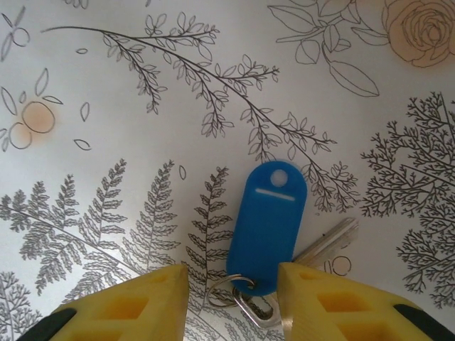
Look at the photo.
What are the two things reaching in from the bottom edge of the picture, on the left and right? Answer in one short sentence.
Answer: They are the yellow fingers of the gripper.
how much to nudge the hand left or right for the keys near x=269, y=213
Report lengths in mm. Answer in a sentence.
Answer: The lateral move that lines the hand up with the keys near x=269, y=213 is 13 mm right.
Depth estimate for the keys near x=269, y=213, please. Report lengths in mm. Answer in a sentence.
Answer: From the lens, the keys near x=269, y=213 are about 97 mm away.
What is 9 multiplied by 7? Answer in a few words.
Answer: It is 63.
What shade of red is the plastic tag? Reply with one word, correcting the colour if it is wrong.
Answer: Blue
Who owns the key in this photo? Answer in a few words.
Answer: Can't tell from the photo.
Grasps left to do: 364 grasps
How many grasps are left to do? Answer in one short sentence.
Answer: There are 364 grasps left to do.
